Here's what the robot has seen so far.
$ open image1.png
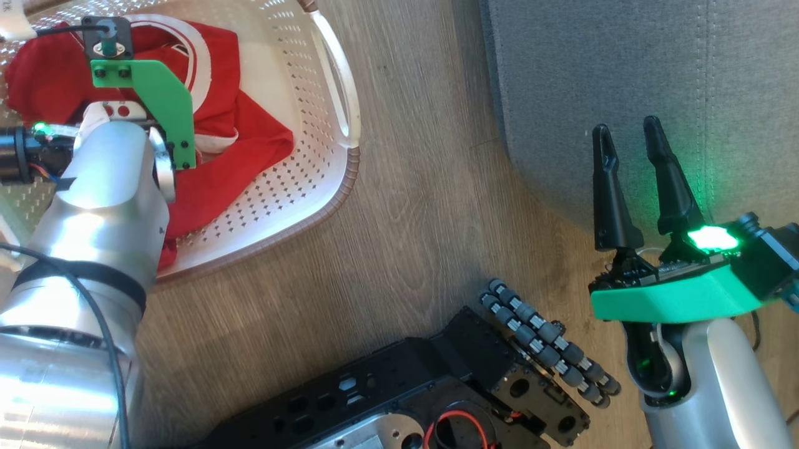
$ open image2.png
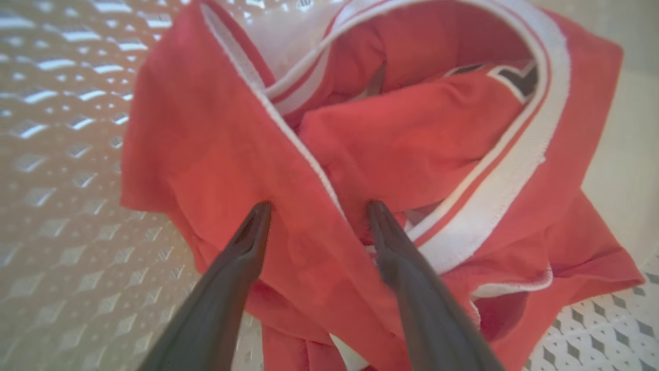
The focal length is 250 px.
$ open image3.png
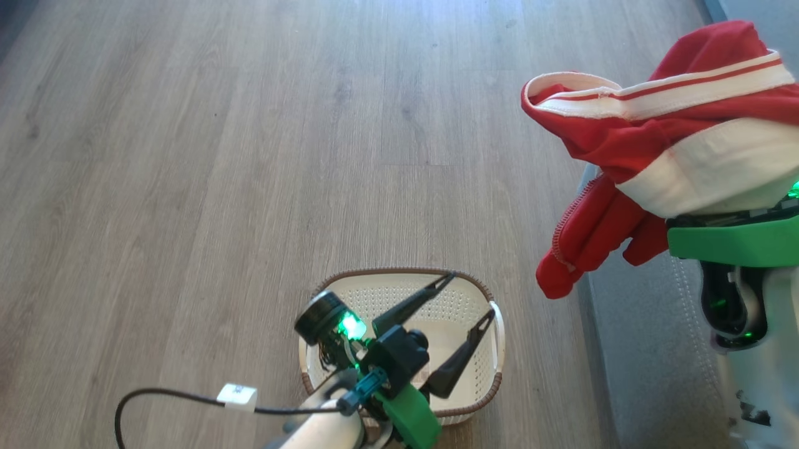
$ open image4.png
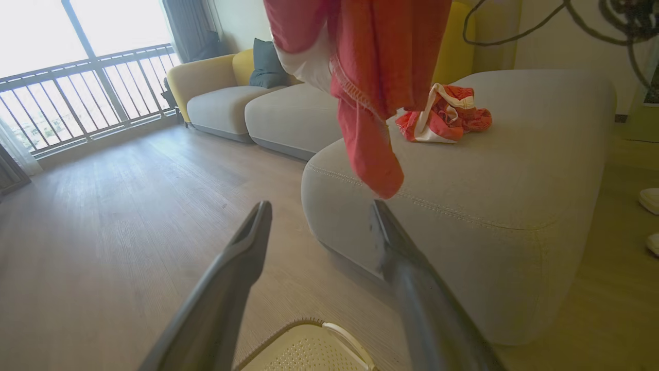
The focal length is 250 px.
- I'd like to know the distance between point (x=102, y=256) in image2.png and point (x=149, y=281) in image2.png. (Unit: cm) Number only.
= 3
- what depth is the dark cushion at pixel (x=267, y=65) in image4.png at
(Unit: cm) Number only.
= 198
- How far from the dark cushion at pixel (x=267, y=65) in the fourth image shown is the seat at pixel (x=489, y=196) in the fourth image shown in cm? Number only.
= 198
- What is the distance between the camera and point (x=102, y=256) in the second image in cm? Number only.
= 12
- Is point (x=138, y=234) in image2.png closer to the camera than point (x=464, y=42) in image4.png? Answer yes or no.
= yes
